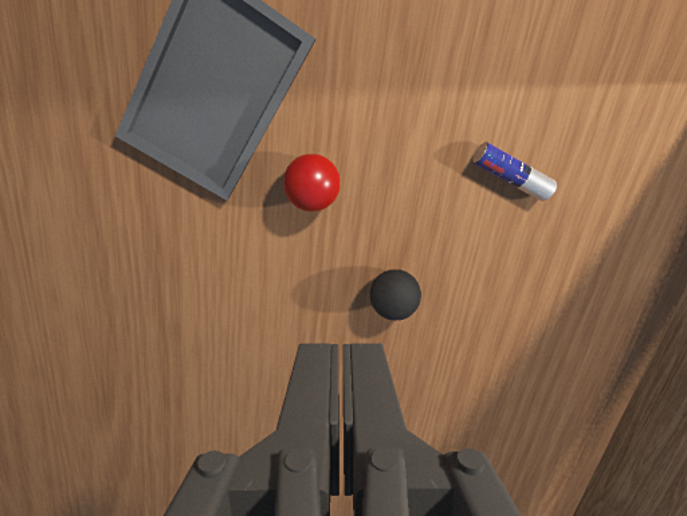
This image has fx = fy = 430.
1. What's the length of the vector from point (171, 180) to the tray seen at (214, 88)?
3 inches.
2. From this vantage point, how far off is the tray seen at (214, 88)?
12 inches.
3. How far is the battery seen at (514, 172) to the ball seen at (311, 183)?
6 inches.
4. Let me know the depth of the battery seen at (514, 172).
13 inches.
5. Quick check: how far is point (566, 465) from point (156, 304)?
18 inches.
